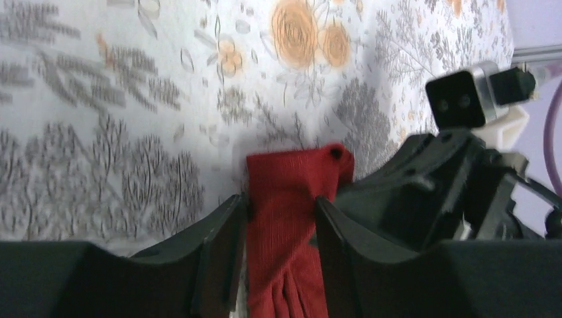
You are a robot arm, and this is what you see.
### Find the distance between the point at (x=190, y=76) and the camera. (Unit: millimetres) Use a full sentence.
The estimated depth of the point at (x=190, y=76) from the camera is 125 millimetres.

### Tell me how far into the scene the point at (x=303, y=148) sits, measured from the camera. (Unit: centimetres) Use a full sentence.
The camera is separated from the point at (x=303, y=148) by 18.6 centimetres.

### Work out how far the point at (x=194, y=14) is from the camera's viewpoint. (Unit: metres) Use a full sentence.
Looking through the camera, the point at (x=194, y=14) is about 0.123 metres away.

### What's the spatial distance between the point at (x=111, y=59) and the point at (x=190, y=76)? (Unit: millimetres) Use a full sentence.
The point at (x=190, y=76) lies at a distance from the point at (x=111, y=59) of about 31 millimetres.

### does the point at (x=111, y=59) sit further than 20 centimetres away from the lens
nope

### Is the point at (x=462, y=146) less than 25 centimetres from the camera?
yep

